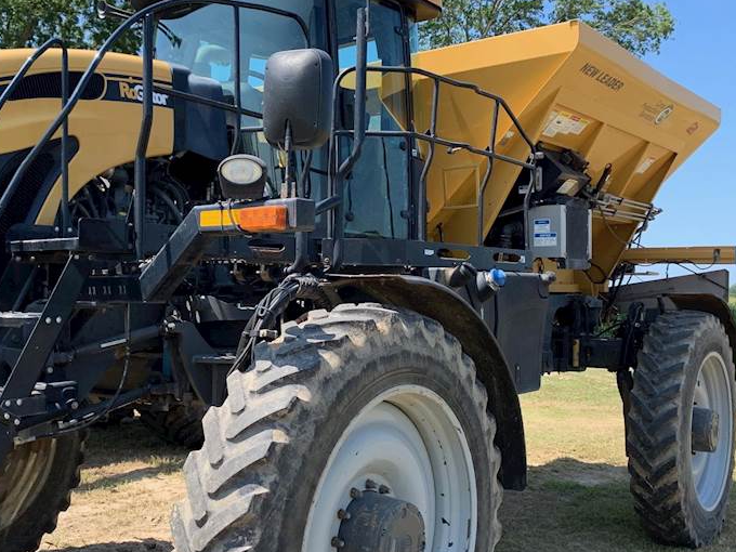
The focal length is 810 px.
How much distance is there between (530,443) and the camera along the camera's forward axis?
28.8ft

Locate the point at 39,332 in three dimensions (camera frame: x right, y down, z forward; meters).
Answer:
(-1.16, 0.20, 2.77)

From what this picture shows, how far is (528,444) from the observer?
874 centimetres

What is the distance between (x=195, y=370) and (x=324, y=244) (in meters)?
0.75

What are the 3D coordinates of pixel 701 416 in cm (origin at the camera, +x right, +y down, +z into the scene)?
(215, 91, 548)

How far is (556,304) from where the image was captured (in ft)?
19.2

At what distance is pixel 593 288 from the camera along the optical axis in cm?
690

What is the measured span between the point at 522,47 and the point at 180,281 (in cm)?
298

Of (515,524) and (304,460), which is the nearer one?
(304,460)

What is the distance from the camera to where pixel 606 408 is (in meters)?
12.2

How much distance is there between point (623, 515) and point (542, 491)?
738 millimetres

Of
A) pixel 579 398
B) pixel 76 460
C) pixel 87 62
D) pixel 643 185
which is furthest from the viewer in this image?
pixel 579 398

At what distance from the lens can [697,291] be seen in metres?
6.39

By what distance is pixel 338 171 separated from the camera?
3.17 m

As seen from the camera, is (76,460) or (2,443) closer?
(2,443)

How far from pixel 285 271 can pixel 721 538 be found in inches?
148

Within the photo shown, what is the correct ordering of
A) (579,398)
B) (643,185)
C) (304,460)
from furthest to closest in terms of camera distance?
(579,398) > (643,185) > (304,460)

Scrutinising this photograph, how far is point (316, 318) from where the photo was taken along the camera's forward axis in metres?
2.89

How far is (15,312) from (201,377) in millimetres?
761

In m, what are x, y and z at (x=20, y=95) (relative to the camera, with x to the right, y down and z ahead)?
(-1.39, -0.72, 3.13)

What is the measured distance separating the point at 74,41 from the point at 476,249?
44.7ft

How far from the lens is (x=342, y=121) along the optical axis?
389 centimetres
